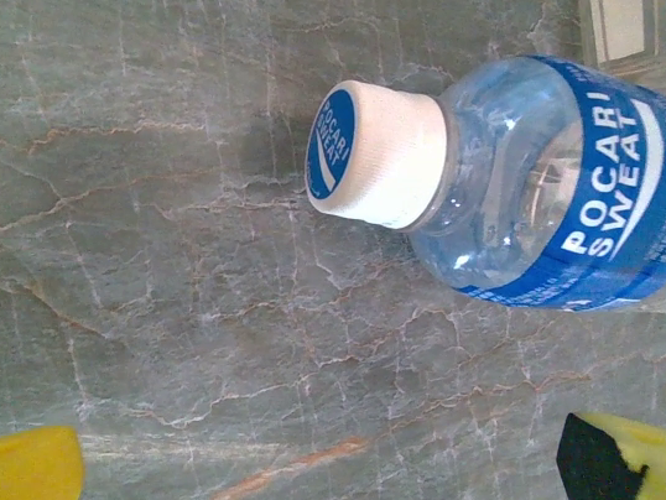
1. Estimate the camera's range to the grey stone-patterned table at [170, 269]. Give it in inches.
The camera is 5.0 in from the grey stone-patterned table at [170, 269].
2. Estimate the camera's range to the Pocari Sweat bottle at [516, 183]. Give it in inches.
The camera is 4.3 in from the Pocari Sweat bottle at [516, 183].
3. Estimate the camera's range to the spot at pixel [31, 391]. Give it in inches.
The camera is 4.6 in from the spot at pixel [31, 391].
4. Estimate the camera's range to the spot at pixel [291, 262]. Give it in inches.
The camera is 5.6 in from the spot at pixel [291, 262].
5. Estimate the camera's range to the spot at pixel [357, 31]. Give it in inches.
The camera is 5.5 in from the spot at pixel [357, 31].
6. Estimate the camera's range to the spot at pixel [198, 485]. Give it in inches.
The camera is 5.6 in from the spot at pixel [198, 485].
